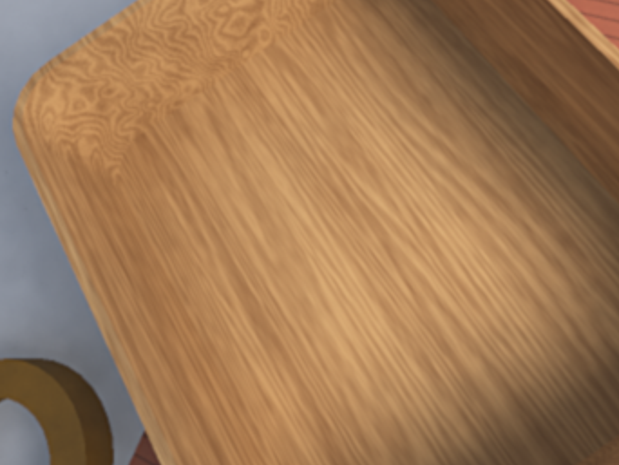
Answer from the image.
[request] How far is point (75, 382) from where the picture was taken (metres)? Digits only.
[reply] 0.294
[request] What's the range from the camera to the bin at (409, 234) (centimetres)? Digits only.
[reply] 27.7
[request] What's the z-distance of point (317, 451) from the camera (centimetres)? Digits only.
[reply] 26.5
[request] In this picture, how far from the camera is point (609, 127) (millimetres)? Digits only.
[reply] 222
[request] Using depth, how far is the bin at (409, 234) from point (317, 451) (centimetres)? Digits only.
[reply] 12.0
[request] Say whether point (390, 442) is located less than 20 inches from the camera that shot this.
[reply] yes
